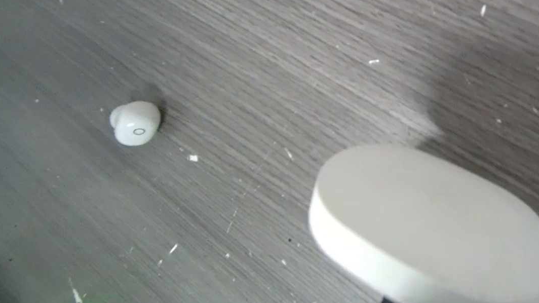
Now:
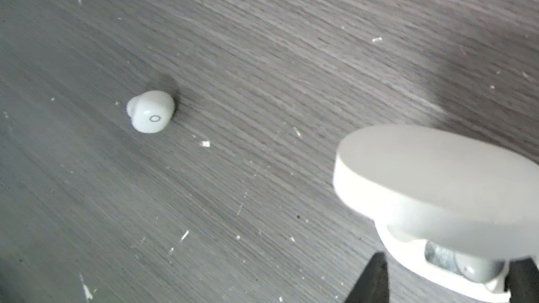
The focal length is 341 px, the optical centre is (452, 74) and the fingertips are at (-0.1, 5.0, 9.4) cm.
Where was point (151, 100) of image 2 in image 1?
[135, 112]
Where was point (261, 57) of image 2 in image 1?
[250, 72]
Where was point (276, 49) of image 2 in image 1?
[266, 65]
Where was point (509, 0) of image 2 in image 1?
[520, 28]
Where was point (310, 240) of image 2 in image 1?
[302, 265]
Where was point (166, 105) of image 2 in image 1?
[151, 117]
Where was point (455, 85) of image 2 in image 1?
[457, 116]
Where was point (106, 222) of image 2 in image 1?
[93, 229]
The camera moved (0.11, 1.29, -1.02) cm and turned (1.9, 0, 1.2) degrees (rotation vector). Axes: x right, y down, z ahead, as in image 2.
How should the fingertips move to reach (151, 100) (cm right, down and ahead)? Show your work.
Match in image 1: (135, 112)
Lens distortion: small
With the camera's turn undone = (135, 112) rotated by (-1.9, 0, -1.2) degrees = (135, 130)
Parallax in y = 130 - 100 = 30 px
Pixels from centre = 130 - 74 = 56 px
Depth = (focal length * move down - pixels from centre * move ahead) / parallax = (341 * 1.29 - 56 * (-1.02)) / 30 = (439.89 - (-57.12)) / 30 = 497.01 / 30 = 16.6 cm
Right of the camera = (x - centre x) * depth / focal length = (151 - 452) * 16.6 / 341 = -14.7 cm
Down from the camera = (y - centre y) * depth / focal length = (100 - 74) * 16.6 / 341 = 1.3 cm
Offset = (right, down, depth) - fingertips = (-14.7, 1.3, 16.6) - (-0.1, 5.0, 9.4) = (-14.6, -3.7, 7.2) cm
Between the fingers? no
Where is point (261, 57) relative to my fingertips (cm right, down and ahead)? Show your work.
Match in image 1: (250, 72)
Lens distortion: small
With the camera's turn undone = (250, 72) rotated by (-1.9, 0, -1.2) degrees = (250, 88)
Parallax in y = 88 - 57 = 31 px
Pixels from centre = 88 - 74 = 14 px
Depth = (focal length * move down - pixels from centre * move ahead) / parallax = (341 * 1.29 - 14 * (-1.02)) / 31 = (439.89 - (-14.28)) / 31 = 454.17 / 31 = 14.7 cm
Right of the camera = (x - centre x) * depth / focal length = (261 - 452) * 14.7 / 341 = -8.2 cm
Down from the camera = (y - centre y) * depth / focal length = (57 - 74) * 14.7 / 341 = -0.7 cm
Offset = (right, down, depth) - fingertips = (-8.2, -0.7, 14.7) - (-0.1, 5.0, 9.4) = (-8.1, -5.7, 5.3) cm
Between the fingers? no
